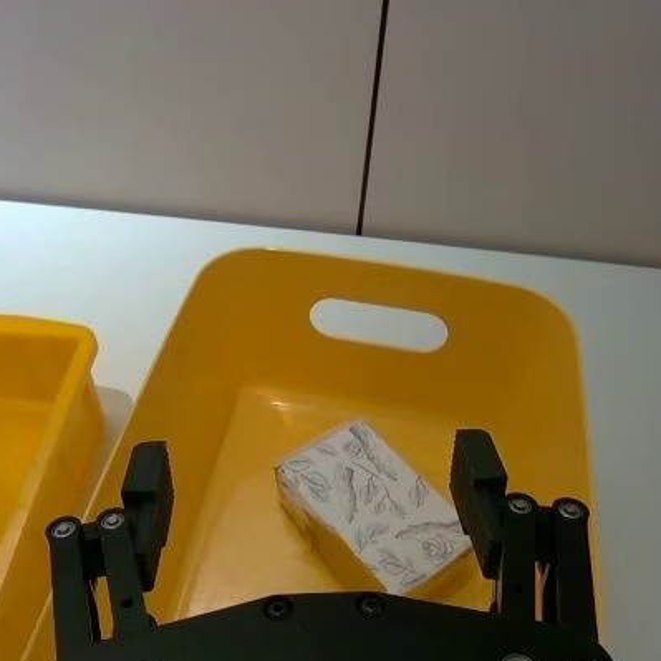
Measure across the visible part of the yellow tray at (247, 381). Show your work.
Actual size ~ 22.7 cm
Opposite edges: (115, 452), (578, 367)
Size in pixels = sqrt((578 - 115)**2 + (452 - 367)**2) = 471 px
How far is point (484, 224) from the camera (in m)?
0.518
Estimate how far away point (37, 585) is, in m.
0.332
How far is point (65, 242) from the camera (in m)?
0.547
